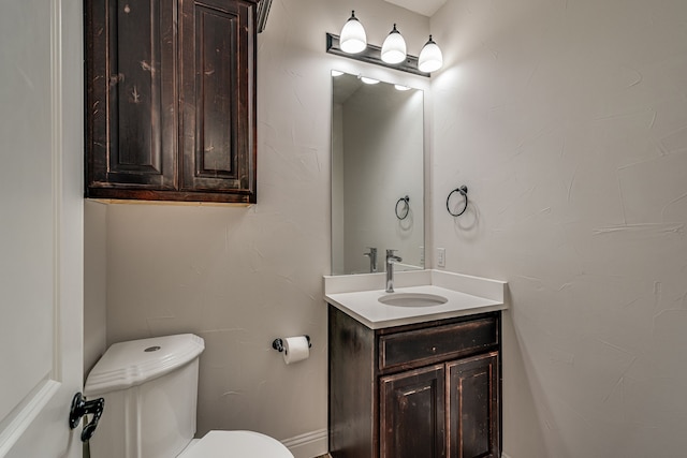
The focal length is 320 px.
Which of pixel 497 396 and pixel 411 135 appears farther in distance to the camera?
pixel 411 135

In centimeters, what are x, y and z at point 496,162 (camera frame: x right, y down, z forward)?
(79, -34, 163)

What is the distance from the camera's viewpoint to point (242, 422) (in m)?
1.60

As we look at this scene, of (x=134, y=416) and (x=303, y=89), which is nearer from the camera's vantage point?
(x=134, y=416)

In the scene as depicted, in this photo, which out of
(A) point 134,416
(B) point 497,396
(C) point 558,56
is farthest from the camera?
(B) point 497,396

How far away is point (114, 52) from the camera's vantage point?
3.55 feet

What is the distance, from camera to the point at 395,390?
136cm

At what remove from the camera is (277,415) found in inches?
66.0

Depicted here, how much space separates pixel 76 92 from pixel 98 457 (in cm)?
117

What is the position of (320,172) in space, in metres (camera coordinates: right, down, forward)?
(-0.13, -0.32, 1.78)

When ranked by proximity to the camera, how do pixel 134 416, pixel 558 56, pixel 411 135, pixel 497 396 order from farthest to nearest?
pixel 411 135
pixel 497 396
pixel 558 56
pixel 134 416

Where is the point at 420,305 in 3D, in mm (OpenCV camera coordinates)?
(449, 445, 1847)

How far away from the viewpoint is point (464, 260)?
1847mm

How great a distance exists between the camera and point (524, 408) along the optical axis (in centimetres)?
152

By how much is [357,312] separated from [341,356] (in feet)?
1.14

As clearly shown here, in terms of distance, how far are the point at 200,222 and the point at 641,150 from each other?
1800 millimetres

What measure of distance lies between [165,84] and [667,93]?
1718mm

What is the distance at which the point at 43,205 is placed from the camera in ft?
1.71

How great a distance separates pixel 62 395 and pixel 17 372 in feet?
0.67

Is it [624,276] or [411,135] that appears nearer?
[624,276]

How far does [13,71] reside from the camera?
0.43 m

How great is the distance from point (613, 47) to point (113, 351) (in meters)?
2.25

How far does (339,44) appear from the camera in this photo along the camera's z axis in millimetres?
1780
